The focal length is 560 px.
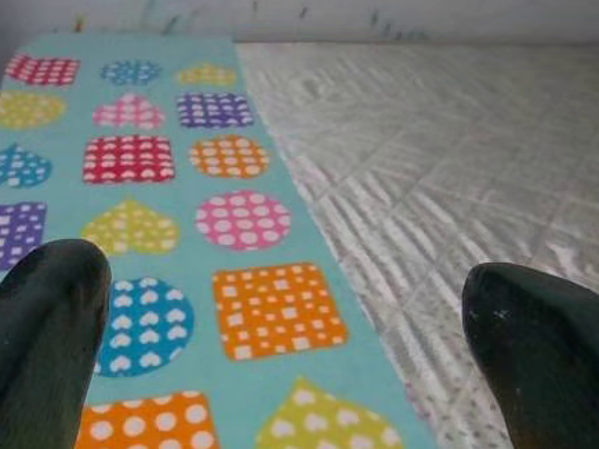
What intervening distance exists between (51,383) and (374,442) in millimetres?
461

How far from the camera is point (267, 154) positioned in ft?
2.947

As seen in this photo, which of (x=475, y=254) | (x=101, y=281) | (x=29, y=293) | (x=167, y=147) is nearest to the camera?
(x=29, y=293)

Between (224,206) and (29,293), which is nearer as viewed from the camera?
(29,293)

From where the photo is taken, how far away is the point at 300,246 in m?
0.714

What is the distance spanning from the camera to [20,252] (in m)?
0.645

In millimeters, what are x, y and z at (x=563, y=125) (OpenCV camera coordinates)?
(500, -188, 1120)

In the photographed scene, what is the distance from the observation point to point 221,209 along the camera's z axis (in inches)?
30.11

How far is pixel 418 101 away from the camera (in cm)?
114.5

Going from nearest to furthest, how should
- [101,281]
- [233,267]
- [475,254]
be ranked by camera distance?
[101,281] < [233,267] < [475,254]

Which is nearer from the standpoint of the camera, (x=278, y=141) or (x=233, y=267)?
(x=233, y=267)

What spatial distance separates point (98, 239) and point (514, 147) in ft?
2.355

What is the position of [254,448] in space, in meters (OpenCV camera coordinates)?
(-0.038, 0.191, 0.472)

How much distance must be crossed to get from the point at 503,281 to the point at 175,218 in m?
0.671

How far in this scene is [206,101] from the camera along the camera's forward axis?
3.364 feet

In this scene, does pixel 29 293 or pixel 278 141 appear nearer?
pixel 29 293

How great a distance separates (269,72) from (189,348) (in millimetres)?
777

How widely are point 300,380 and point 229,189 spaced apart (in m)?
0.348

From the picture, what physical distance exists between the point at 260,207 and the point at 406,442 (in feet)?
1.263

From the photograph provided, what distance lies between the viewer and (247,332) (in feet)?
1.918

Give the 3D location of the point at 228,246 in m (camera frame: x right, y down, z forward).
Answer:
(-0.089, 0.028, 0.700)

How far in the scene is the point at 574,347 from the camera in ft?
0.239

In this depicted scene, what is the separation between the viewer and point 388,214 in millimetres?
793
